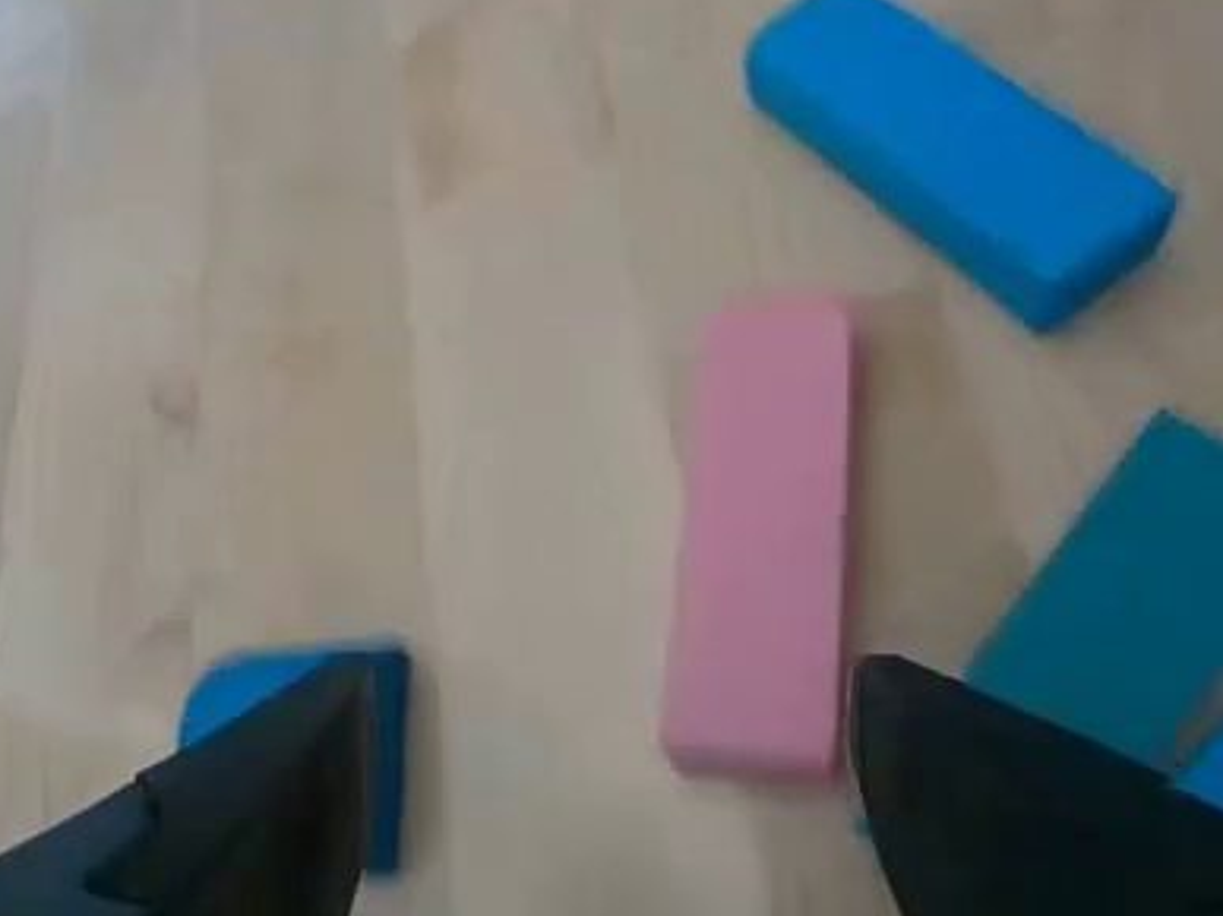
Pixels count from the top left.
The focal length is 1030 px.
Can you estimate how wide the pink block actually is? (in inches)
0.9 in
Tell me how far into the scene the pink block sits, measured from the camera. (in inches)
5.7 in
